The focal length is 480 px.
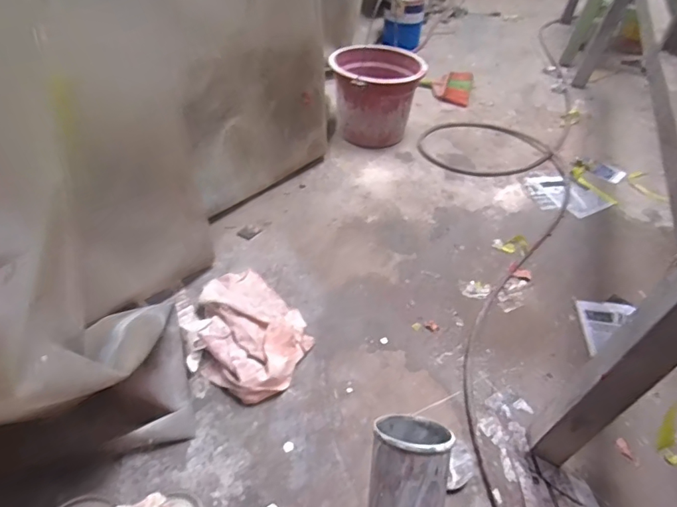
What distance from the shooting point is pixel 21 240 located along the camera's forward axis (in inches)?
14.94

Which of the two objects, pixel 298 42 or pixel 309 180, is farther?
pixel 309 180

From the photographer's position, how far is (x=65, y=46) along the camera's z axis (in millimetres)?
704

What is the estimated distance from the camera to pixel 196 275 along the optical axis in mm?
1064

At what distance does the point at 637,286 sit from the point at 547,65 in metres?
1.45

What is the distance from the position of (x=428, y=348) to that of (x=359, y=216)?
1.411 feet

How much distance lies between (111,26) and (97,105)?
0.12 metres

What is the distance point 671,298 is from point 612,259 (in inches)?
27.94

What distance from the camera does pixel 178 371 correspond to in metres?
0.74

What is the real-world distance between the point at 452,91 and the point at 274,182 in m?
0.94

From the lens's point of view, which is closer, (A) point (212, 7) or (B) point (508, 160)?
(A) point (212, 7)

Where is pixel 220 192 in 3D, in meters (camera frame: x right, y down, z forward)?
(-0.279, -0.144, 1.136)

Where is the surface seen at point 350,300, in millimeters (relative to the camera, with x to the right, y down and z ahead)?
(24, 99, 997)

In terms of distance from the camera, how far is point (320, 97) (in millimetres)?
1231

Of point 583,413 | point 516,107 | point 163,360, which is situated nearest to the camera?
point 583,413

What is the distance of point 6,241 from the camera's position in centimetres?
36.6

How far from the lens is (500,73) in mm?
2040

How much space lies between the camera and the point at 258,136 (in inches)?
45.96

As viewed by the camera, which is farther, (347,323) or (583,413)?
(347,323)

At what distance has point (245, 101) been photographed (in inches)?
43.19

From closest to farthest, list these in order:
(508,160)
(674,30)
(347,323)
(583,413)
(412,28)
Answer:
(583,413) < (347,323) < (674,30) < (508,160) < (412,28)

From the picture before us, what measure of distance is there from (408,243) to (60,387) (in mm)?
853

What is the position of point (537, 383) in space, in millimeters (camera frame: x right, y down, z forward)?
(362, 237, 873)
